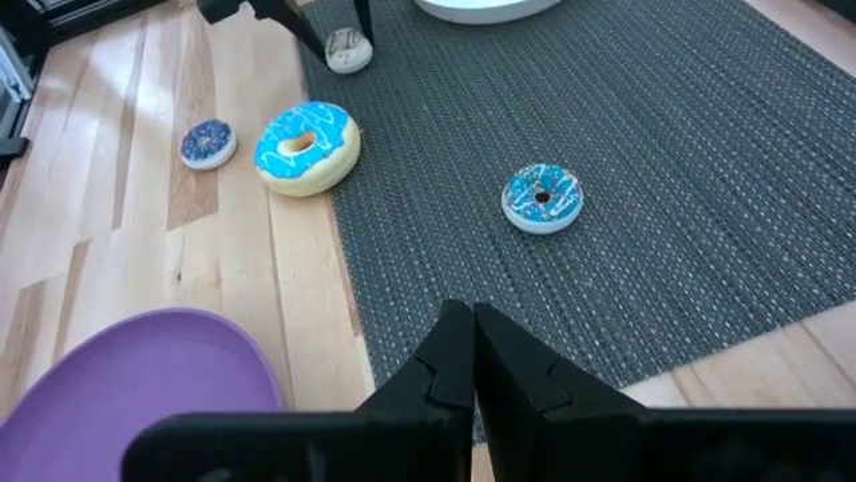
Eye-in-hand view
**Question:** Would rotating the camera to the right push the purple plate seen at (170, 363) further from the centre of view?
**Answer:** Yes

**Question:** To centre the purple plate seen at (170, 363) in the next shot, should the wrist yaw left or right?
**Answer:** Left

